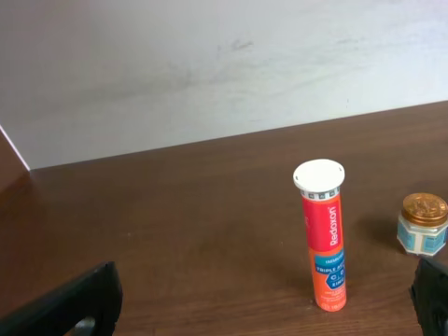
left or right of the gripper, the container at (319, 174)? right
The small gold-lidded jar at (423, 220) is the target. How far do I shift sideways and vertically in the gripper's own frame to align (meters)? right 0.14 m, down 0.09 m
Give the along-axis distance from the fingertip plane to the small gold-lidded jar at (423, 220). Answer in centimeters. 15 cm
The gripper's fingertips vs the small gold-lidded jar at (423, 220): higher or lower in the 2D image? lower
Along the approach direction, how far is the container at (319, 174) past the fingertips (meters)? 0.11 m
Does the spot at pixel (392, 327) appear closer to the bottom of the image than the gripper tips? yes
